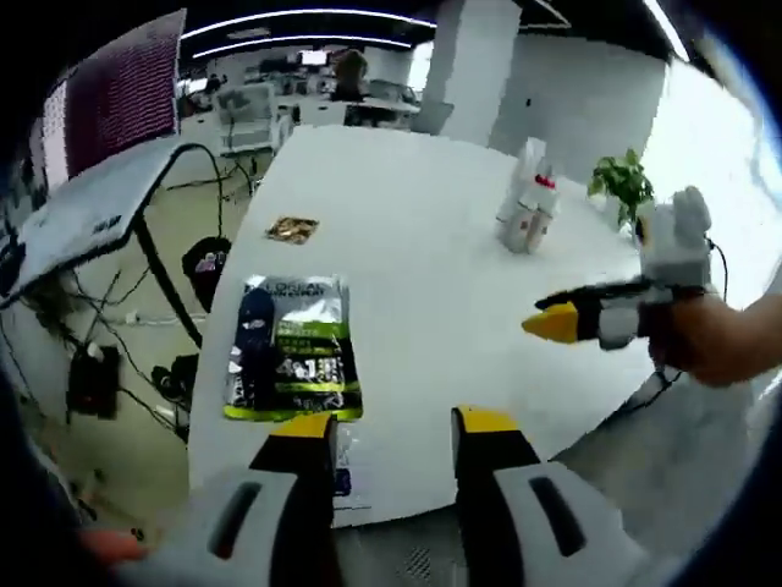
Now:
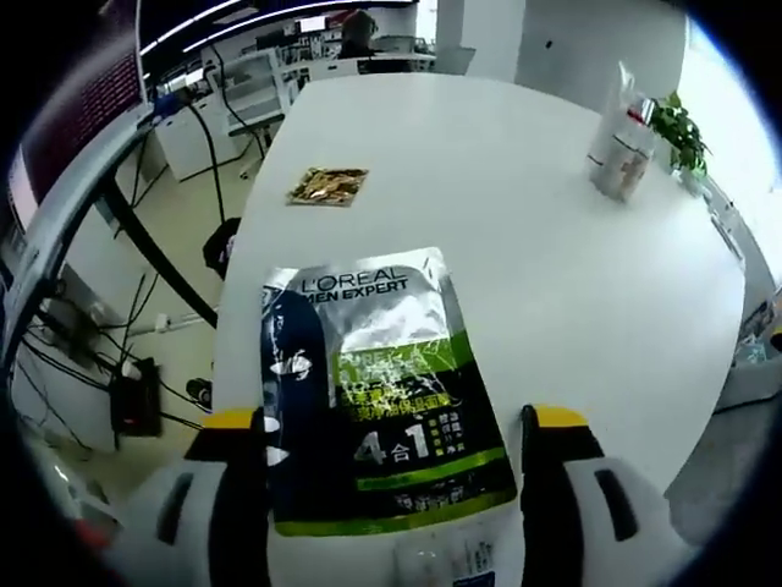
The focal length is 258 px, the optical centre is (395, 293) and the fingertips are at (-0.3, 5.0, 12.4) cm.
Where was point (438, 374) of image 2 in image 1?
[329, 339]
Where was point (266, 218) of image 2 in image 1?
[249, 246]
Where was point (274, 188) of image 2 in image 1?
[256, 225]
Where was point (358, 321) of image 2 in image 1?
[294, 308]
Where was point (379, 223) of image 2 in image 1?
[318, 259]
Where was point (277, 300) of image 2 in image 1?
[252, 292]
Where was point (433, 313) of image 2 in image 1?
[334, 309]
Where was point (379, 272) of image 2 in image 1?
[310, 284]
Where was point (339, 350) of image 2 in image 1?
[280, 319]
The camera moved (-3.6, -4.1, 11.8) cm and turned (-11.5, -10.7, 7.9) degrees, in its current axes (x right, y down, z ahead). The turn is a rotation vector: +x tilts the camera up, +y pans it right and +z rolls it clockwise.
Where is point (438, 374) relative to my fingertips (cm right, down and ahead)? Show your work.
In image 1: (329, 339)
Lens distortion: small
With the camera's turn undone = (329, 339) rotated by (11.5, 10.7, -7.9) degrees = (382, 291)
Disparity in y = 291 − 374 = -83 px
Pixels from centre = 291 − 293 = -2 px
Depth = (focal length × move down − pixels from centre × move ahead) ÷ disparity = (258 × (-4.1) − (-2) × 11.8) ÷ (-83) = (-1057.8 − (-23.6)) ÷ (-83) = -1034.2 ÷ (-83) = 12.5 cm
Right of the camera ≈ 2.2 cm
Down from the camera ≈ 4.1 cm
From the fingertips = (right, down, depth) − fingertips = (2.2, 4.1, 12.5) − (-0.3, 5.0, 12.4) = (2.5, -0.9, 0.1) cm
Between the fingers? maybe
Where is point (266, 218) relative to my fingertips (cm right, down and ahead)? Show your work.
In image 1: (249, 246)
Lens distortion: too large to triangulate
Estimated depth ≈ 19.8 cm
Right of the camera ≈ -11.2 cm
Down from the camera ≈ -6.6 cm
From the fingertips = (right, down, depth) − fingertips = (-11.2, -6.6, 19.8) − (-0.3, 5.0, 12.4) = (-10.9, -11.6, 7.4) cm
Between the fingers? no
